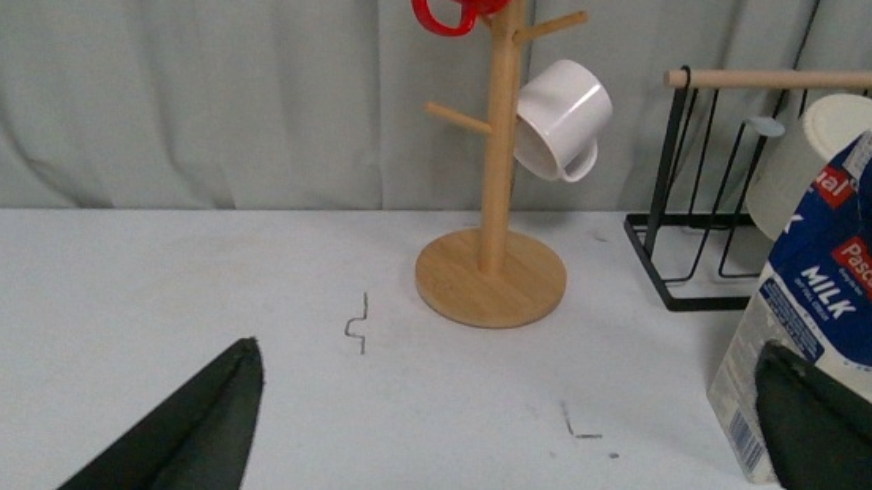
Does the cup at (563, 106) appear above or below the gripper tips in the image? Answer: In the image, the cup at (563, 106) is above the gripper tips.
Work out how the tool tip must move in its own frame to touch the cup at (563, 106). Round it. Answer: Move the gripper 8 cm right, 9 cm down and 36 cm forward.
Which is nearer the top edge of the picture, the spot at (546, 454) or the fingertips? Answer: The fingertips are closer to the top edge than the spot at (546, 454).
